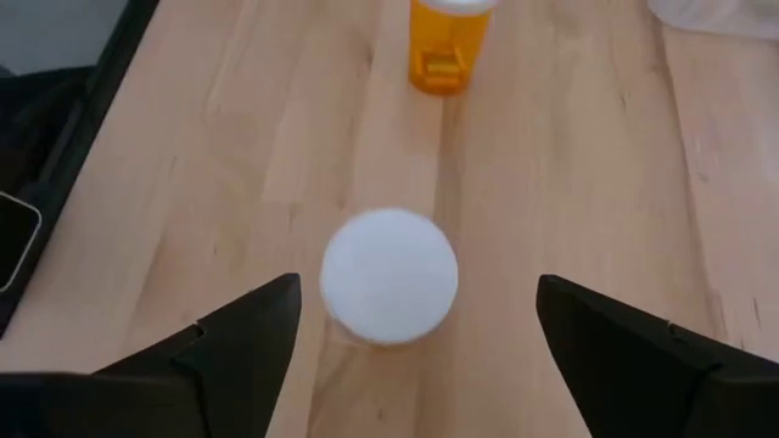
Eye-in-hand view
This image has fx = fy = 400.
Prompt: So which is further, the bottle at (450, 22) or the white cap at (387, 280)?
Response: The more distant is the bottle.

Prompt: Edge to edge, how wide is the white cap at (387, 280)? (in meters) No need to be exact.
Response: Around 0.04 m, I'd say.

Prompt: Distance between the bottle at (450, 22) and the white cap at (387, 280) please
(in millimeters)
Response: The distance is about 140 mm.

